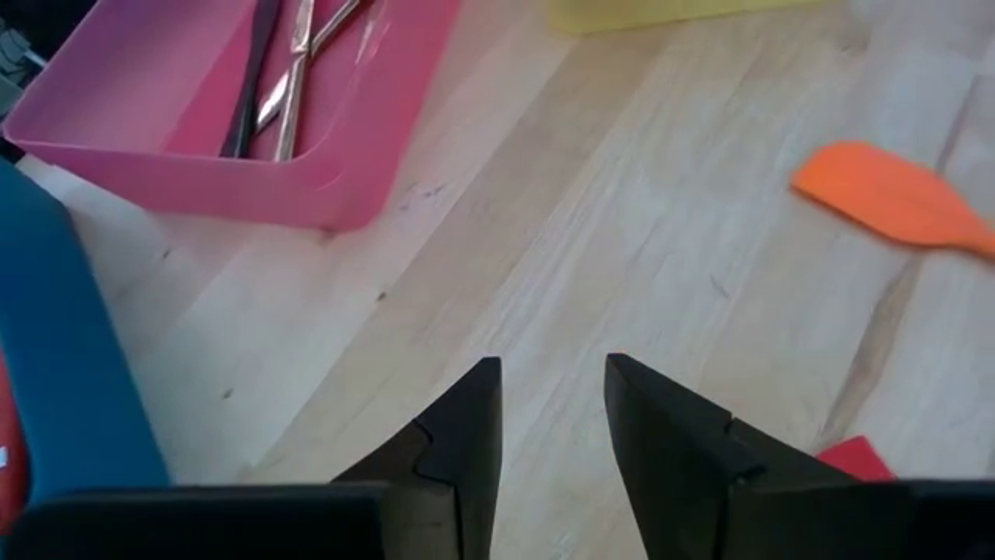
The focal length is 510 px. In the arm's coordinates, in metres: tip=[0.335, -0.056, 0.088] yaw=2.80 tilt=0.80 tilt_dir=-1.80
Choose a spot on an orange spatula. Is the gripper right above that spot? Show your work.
Orange spatula: pixel (872, 185)
Where the gripper would land: (560, 441)
Offset right in the image ≈ 0.142 m
Offset up in the image ≈ 0.102 m
Image right, in the arm's axes = (cos(yaw), sin(yaw)) = (cos(2.80), sin(2.80)) = (-0.942, 0.335)
Image up, in the arm's axes = (-sin(yaw), cos(yaw)) = (-0.335, -0.942)
Move = offset right · image right + offset up · image up = 0.142 · (-0.942, 0.335) + 0.102 · (-0.335, -0.942) = (-0.168, -0.049) m
Goal = tip + move = (0.335, -0.056) + (-0.168, -0.049) = (0.167, -0.105) m
Length of the move = √((-0.168)² + (-0.049)²) = 0.175 m
Lined up (within 0.02 m)? 0.175 ≥ 0.02, so no
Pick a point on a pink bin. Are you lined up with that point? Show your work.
Pink bin: pixel (122, 114)
Where the gripper would land: (560, 441)
Offset right in the image ≈ -0.250 m
Offset up in the image ≈ 0.192 m
Image right, in the arm's axes = (cos(yaw), sin(yaw)) = (cos(2.80), sin(2.80)) = (-0.942, 0.335)
Image up, in the arm's axes = (-sin(yaw), cos(yaw)) = (-0.335, -0.942)
Move = offset right · image right + offset up · image up = -0.250 · (-0.942, 0.335) + 0.192 · (-0.335, -0.942) = (0.171, -0.265) m
Goal = tip + move = (0.335, -0.056) + (0.171, -0.265) = (0.506, -0.321) m
Length of the move = √(0.171² + (-0.265)²) = 0.315 m
Lined up (within 0.02 m)? 0.315 ≥ 0.02, so no
